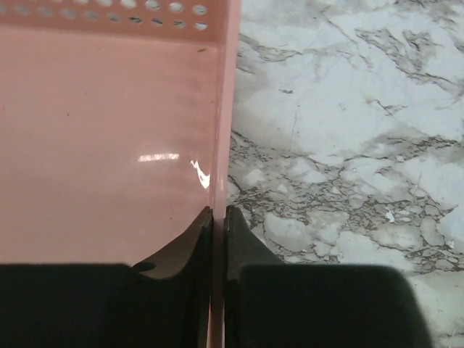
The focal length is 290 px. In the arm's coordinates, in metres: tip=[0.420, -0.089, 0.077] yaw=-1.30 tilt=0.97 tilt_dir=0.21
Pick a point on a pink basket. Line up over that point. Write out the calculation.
Pink basket: at (109, 145)
Where the gripper would land: (216, 210)
Offset right in the picture: about -0.082 m
Offset up in the picture: about 0.050 m
Picture right, in the arm's axes = (cos(yaw), sin(yaw)) = (cos(-1.30), sin(-1.30)) = (0.267, -0.964)
Picture up, in the arm's axes = (-sin(yaw), cos(yaw)) = (0.964, 0.267)
Move = offset right * picture right + offset up * picture up = -0.082 * (0.267, -0.964) + 0.050 * (0.964, 0.267) = (0.026, 0.092) m
Target = tip + move = (0.420, -0.089) + (0.026, 0.092) = (0.446, 0.003) m
Length of the move = sqrt(0.026^2 + 0.092^2) = 0.096 m
Lined up to begin with (within 0.02 m)? 0.096 >= 0.02, so no
